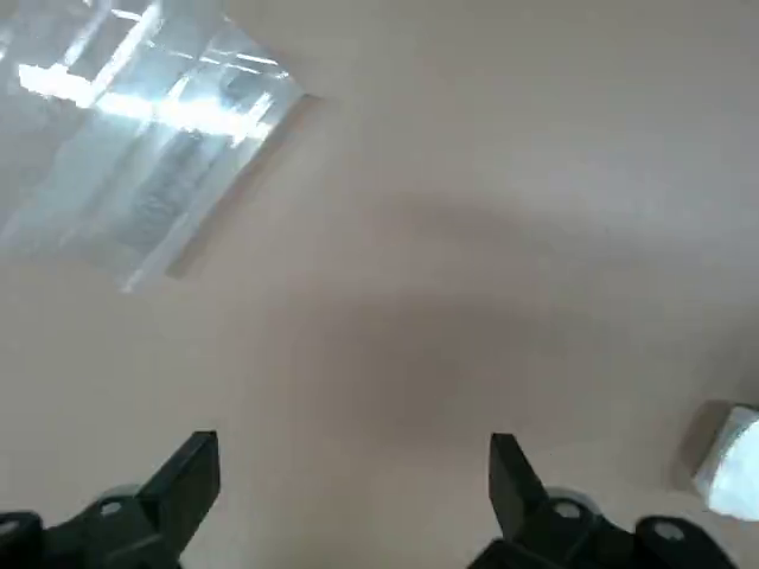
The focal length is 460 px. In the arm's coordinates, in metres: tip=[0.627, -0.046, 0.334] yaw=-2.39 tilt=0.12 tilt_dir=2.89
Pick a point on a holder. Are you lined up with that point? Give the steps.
Holder: pixel (142, 142)
Spot straight below the gripper: (357, 266)
Offset right in the picture ≈ -0.195 m
Offset up in the picture ≈ 0.124 m
Picture right, in the arm's axes = (cos(yaw), sin(yaw)) = (cos(-2.39), sin(-2.39)) = (-0.731, -0.683)
Picture up, in the arm's axes = (-sin(yaw), cos(yaw)) = (0.683, -0.731)
Move = offset right * picture right + offset up * picture up = -0.195 * (-0.731, -0.683) + 0.124 * (0.683, -0.731) = (0.227, 0.043) m
Goal = tip + move = (0.627, -0.046) + (0.227, 0.043) = (0.854, -0.003) m
Length of the move = sqrt(0.227^2 + 0.043^2) = 0.231 m
Lined up (within 0.02 m)? 0.231 >= 0.02, so no
